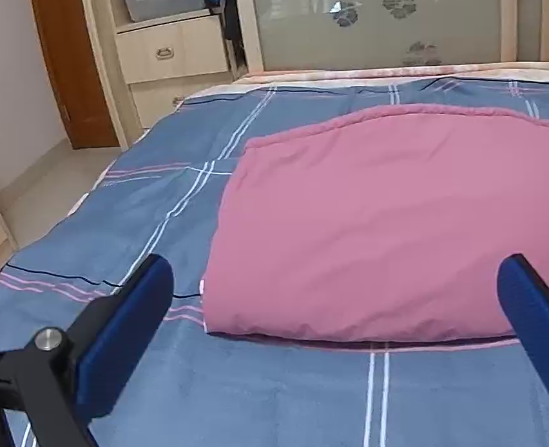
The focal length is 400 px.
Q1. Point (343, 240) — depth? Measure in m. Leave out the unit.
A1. 0.384

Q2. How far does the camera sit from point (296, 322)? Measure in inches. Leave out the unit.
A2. 14.2

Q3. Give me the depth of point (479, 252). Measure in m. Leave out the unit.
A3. 0.334

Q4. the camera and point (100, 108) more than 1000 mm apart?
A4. Yes

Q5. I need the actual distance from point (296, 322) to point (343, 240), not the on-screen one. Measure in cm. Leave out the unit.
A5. 9.3

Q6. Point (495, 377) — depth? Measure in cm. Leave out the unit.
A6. 29.9

